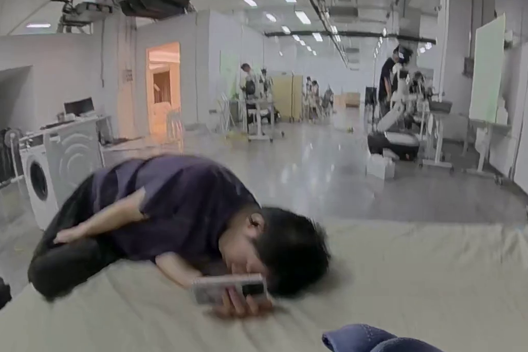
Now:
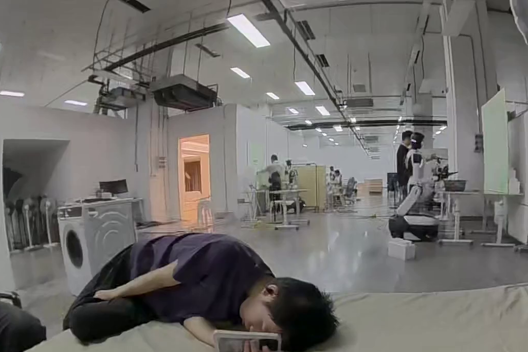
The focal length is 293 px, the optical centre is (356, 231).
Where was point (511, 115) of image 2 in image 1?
[507, 45]
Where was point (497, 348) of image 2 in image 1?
[502, 299]
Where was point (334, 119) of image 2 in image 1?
[314, 28]
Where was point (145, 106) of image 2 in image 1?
[111, 18]
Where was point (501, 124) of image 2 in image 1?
[496, 54]
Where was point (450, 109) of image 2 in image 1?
[441, 29]
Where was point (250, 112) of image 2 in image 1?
[224, 19]
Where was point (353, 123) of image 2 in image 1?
[335, 32]
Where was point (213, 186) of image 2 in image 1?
[183, 96]
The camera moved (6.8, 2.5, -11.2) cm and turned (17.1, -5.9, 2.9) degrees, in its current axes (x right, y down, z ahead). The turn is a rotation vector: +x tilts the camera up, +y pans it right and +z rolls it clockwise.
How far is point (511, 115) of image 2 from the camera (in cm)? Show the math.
Same point in image 1: (507, 45)
Lens distortion: too large to triangulate
Estimated depth ≈ 375.0 cm
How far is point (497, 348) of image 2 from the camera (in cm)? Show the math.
Same point in image 1: (502, 299)
Lens distortion: too large to triangulate
Estimated depth ≈ 62.2 cm
